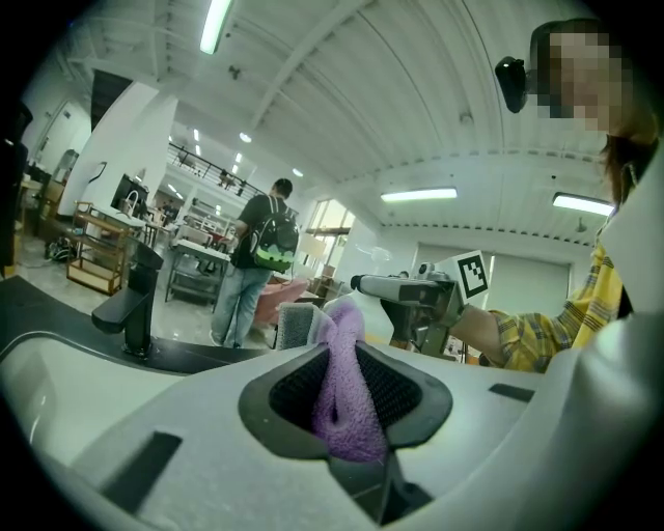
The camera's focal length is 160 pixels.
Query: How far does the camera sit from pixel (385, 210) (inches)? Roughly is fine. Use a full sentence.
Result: In camera coordinates, pixel (385, 210) has a depth of 148 inches.
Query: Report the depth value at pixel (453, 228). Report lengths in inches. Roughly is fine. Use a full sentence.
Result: The distance between the lens and pixel (453, 228) is 127 inches.
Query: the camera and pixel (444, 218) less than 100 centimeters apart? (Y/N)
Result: N.
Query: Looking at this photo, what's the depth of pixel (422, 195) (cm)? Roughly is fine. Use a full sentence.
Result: In camera coordinates, pixel (422, 195) has a depth of 211 centimeters.
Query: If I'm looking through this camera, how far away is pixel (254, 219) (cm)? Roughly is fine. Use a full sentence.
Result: From the lens, pixel (254, 219) is about 114 centimeters away.
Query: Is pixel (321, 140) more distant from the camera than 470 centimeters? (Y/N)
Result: N.
